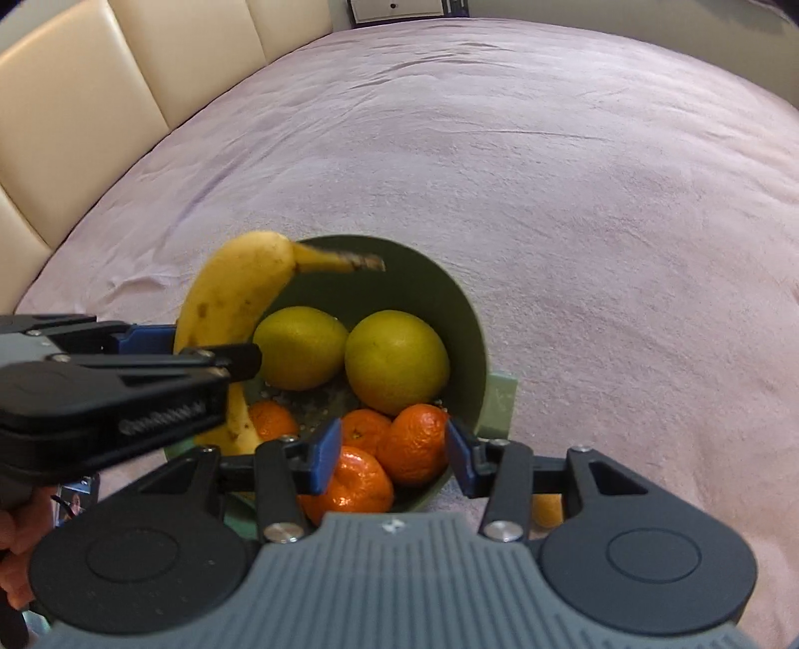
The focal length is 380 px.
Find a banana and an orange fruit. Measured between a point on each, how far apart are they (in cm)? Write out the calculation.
Banana: at (242, 278), depth: about 16.8 cm
Orange fruit: at (412, 454), depth: about 17.1 cm
Offset across the image: about 11.7 cm
Depth offset = 17.1 - 16.8 = 0.3 cm
Distance = sqrt(offset across the image^2 + depth offset^2) = sqrt(11.7^2 + 0.3^2) = 11.7 cm
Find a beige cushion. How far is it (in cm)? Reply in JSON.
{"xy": [193, 48], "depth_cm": 71.2}
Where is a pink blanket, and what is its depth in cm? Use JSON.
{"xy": [605, 190], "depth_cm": 33.7}
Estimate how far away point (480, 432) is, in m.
0.158
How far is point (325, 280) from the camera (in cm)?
26.5
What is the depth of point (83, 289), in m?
0.440
